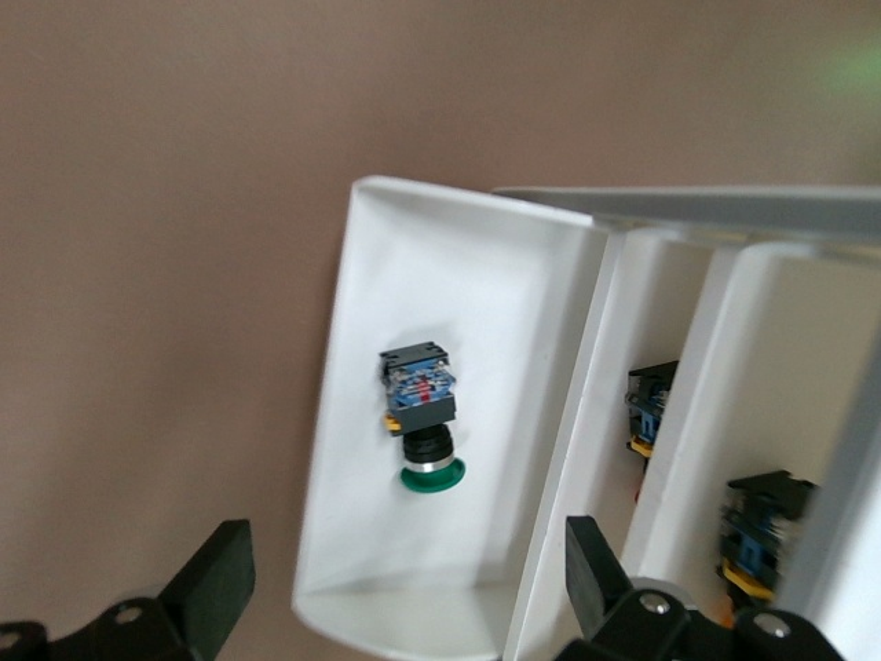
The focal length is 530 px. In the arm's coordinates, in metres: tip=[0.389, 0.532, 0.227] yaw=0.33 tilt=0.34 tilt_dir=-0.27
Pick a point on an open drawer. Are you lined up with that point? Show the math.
Open drawer: at (413, 276)
Going straight down, the gripper lands at: (350, 370)
Offset right in the image: about 0.038 m
Offset up in the image: about 0.048 m
Image right, in the arm's axes = (cos(yaw), sin(yaw)) = (cos(0.33), sin(0.33)) = (0.946, 0.324)
Image up, in the arm's axes = (-sin(yaw), cos(yaw)) = (-0.324, 0.946)
Move = offset right * image right + offset up * image up = 0.038 * (0.946, 0.324) + 0.048 * (-0.324, 0.946) = (0.020, 0.058) m
Target = tip + move = (0.389, 0.532) + (0.020, 0.058) = (0.409, 0.590) m
Distance to move = sqrt(0.020^2 + 0.058^2) = 0.061 m
Lined up (within 0.02 m)? 0.061 >= 0.02, so no
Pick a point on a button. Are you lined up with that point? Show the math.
Button: at (424, 417)
Going straight down, the gripper lands at: (350, 370)
Offset right in the image: about 0.034 m
Offset up in the image: about -0.021 m
Image right, in the arm's axes = (cos(yaw), sin(yaw)) = (cos(0.33), sin(0.33)) = (0.946, 0.324)
Image up, in the arm's axes = (-sin(yaw), cos(yaw)) = (-0.324, 0.946)
Move = offset right * image right + offset up * image up = 0.034 * (0.946, 0.324) + (-0.021) * (-0.324, 0.946) = (0.039, -0.009) m
Target = tip + move = (0.389, 0.532) + (0.039, -0.009) = (0.428, 0.523) m
Distance to move = sqrt(0.039^2 + (-0.009)^2) = 0.040 m
Lined up (within 0.02 m)? 0.040 >= 0.02, so no
